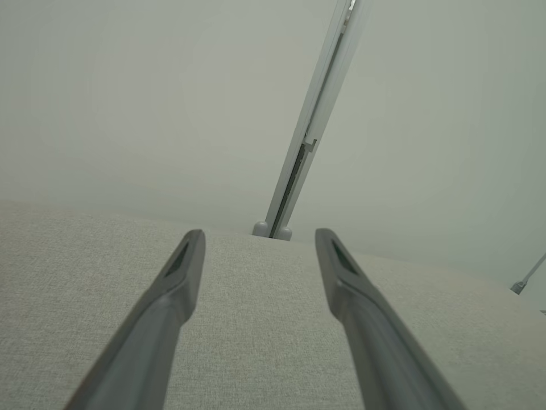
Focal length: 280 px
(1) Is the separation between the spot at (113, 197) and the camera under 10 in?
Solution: no
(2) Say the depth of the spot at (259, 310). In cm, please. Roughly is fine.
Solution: roughly 30 cm
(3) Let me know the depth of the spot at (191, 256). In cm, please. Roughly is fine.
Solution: roughly 9 cm
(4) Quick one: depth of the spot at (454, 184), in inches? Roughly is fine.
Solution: roughly 33 in
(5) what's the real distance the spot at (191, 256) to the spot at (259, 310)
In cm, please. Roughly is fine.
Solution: roughly 24 cm
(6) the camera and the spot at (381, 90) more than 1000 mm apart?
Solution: no
